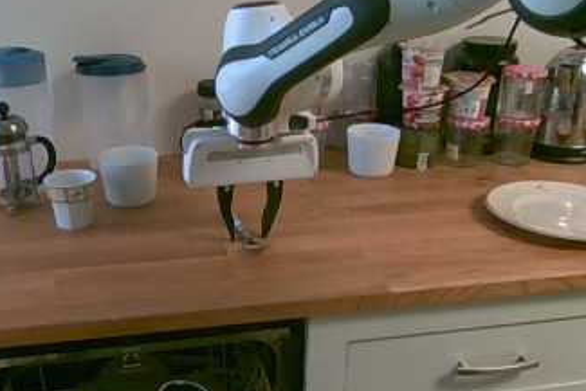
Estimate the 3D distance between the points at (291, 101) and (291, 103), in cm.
0.3
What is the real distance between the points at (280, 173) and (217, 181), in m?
0.10
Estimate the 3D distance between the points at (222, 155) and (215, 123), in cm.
4.7
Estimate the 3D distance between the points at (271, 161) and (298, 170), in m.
0.05
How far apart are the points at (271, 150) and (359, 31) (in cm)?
32.4
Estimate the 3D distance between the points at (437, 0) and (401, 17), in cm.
3.8
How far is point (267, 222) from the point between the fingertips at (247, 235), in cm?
3.8
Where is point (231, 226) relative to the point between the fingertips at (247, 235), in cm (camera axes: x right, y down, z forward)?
-2.5, -1.3, -2.7
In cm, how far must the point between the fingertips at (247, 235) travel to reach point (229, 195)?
8.2
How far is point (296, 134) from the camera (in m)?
1.03
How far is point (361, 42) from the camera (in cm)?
75.7
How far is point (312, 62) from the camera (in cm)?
78.6
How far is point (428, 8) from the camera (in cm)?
72.6
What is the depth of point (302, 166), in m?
1.07
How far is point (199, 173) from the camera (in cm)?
103.1
